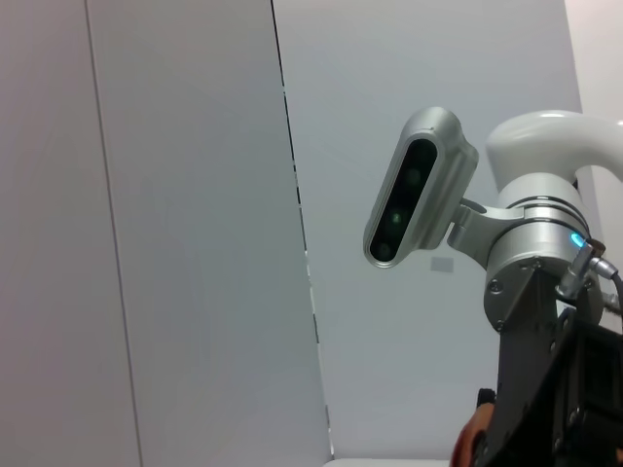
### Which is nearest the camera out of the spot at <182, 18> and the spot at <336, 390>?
the spot at <182, 18>

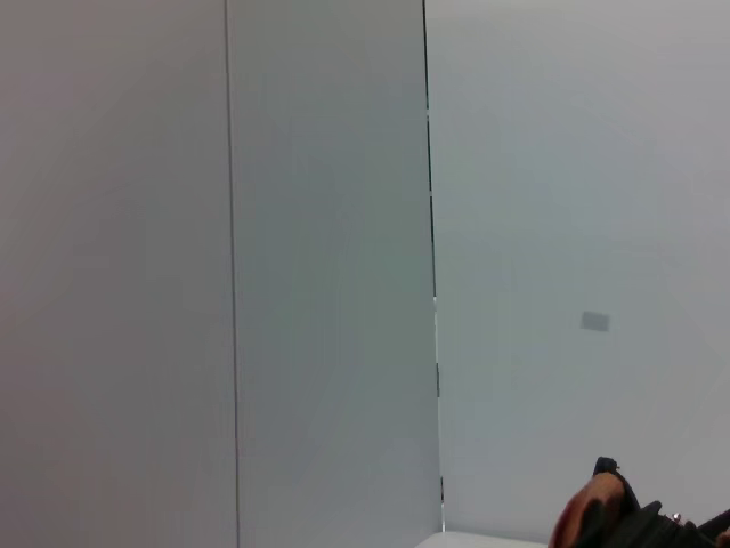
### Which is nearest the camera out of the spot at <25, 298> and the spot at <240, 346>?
the spot at <25, 298>

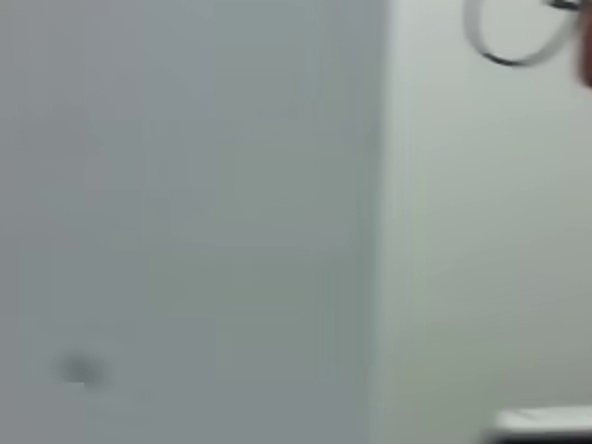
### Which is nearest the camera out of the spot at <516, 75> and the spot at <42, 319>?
the spot at <42, 319>

